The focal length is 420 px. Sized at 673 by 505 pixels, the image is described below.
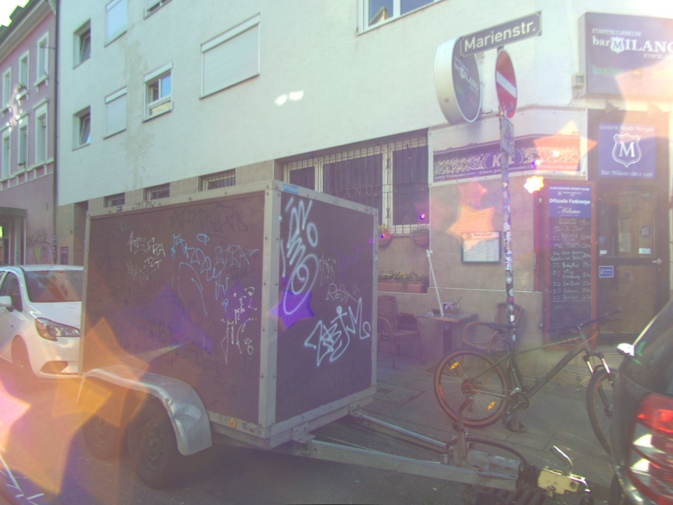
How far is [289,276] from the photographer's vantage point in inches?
104

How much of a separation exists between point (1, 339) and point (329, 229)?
4927mm

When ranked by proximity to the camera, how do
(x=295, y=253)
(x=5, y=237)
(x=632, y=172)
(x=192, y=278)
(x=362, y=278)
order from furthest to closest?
(x=5, y=237) > (x=632, y=172) > (x=362, y=278) > (x=192, y=278) > (x=295, y=253)

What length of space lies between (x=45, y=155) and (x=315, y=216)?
18.3m

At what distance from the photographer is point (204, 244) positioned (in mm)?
2933

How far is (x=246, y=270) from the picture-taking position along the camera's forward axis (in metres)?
2.66

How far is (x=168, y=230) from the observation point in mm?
3192

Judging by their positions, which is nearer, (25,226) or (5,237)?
(25,226)

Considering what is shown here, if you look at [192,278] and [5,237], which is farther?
[5,237]

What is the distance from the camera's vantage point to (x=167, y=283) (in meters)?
3.10

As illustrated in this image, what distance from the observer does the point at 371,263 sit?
3473mm

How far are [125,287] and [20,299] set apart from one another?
2886 millimetres

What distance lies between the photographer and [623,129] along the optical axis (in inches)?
212

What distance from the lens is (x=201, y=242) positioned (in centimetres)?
294

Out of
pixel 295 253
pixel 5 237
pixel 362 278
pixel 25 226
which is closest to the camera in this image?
pixel 295 253

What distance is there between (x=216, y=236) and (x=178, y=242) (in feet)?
1.43

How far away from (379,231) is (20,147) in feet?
67.7

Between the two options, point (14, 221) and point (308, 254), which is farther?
point (14, 221)

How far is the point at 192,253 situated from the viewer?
3.00 m

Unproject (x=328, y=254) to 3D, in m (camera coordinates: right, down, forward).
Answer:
(-0.06, 0.01, 2.99)

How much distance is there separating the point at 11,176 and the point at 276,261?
70.3 feet

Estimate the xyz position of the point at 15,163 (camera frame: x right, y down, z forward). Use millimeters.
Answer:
(-14101, -3779, 18326)

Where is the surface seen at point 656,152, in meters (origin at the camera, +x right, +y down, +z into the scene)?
(4.13, -1.26, 5.44)
